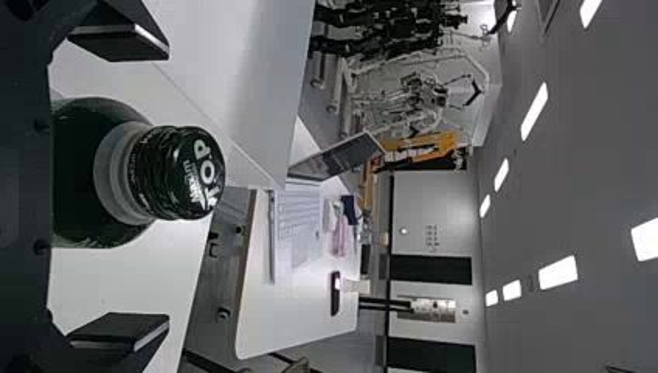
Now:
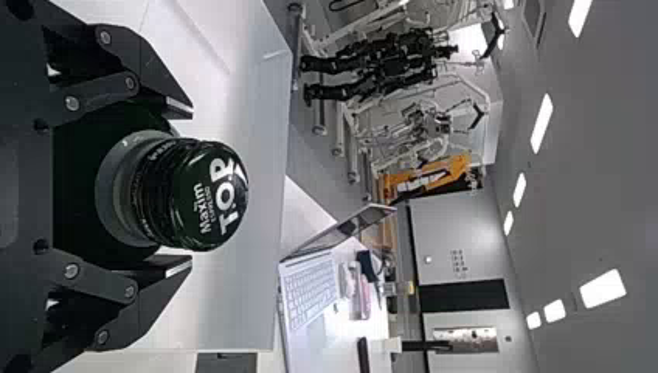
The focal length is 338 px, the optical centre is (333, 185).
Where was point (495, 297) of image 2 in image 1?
[460, 273]
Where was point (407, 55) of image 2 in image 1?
[416, 18]
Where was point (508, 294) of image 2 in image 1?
[472, 272]
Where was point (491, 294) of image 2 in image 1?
[456, 270]
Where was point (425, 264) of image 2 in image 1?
[400, 235]
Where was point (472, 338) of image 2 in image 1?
[433, 307]
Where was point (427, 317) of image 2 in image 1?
[394, 284]
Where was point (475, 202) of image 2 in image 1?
[456, 182]
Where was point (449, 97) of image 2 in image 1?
[450, 70]
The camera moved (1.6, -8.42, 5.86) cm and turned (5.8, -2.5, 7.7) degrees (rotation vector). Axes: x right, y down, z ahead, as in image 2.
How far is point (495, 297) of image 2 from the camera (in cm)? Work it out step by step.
Match in image 1: (460, 273)
Lens distortion: small
Without the rotation = (460, 273) rotated by (-5.8, 2.5, -7.7) degrees = (495, 293)
Shift in y = 293 - 297 = -4 px, too small to triangulate
Depth by eye ≈ 653.9 cm
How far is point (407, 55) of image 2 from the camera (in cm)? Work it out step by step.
Match in image 1: (416, 18)
Lens distortion: small
Without the rotation = (416, 18) rotated by (-5.8, 2.5, -7.7) degrees = (407, 47)
Shift in y = 47 - 55 = -8 px, too small to triangulate
Depth by eye ≈ 260.5 cm
